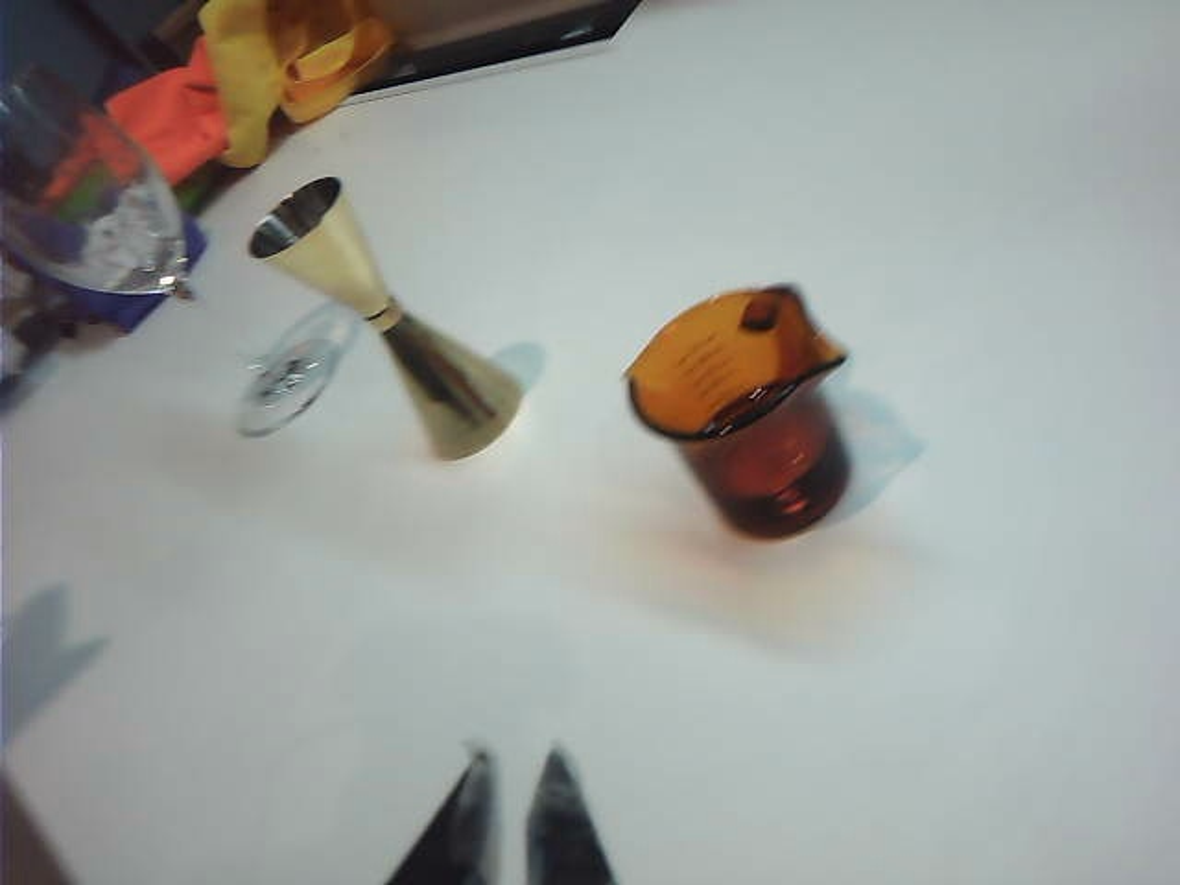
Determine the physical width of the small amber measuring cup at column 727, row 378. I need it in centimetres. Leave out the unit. 5.5
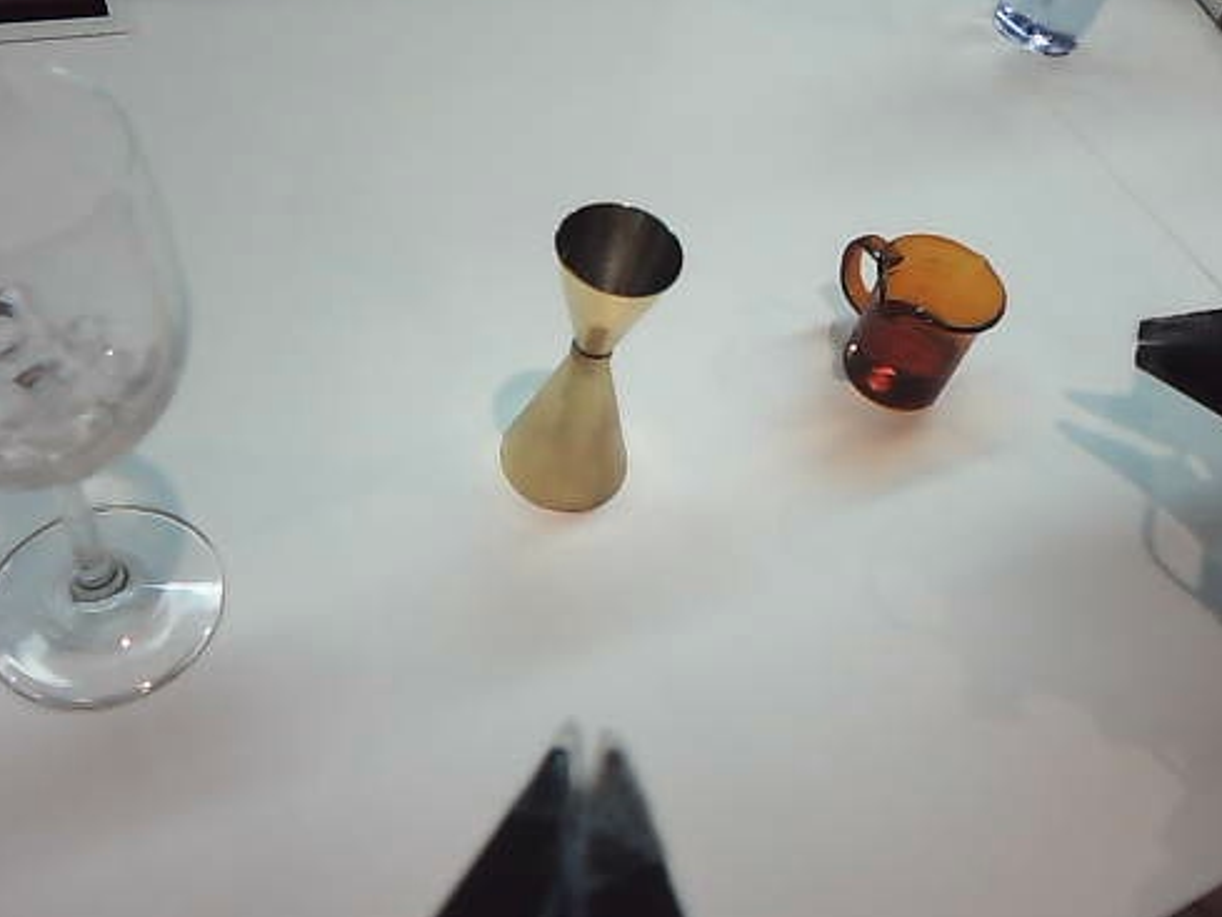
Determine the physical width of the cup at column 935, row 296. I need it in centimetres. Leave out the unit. 6.0
